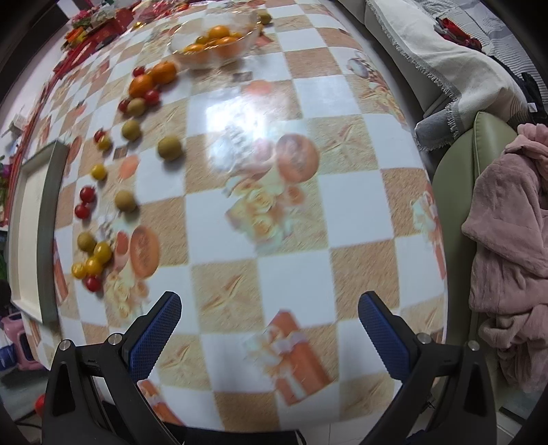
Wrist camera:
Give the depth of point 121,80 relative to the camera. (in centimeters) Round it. 22 centimeters
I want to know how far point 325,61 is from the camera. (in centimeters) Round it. 20 centimeters
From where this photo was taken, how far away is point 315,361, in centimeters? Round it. 15 centimeters
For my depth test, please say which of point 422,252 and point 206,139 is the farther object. point 206,139
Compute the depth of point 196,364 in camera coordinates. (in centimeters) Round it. 16 centimeters
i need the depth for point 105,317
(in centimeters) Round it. 17 centimeters
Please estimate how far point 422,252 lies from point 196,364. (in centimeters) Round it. 24 centimeters
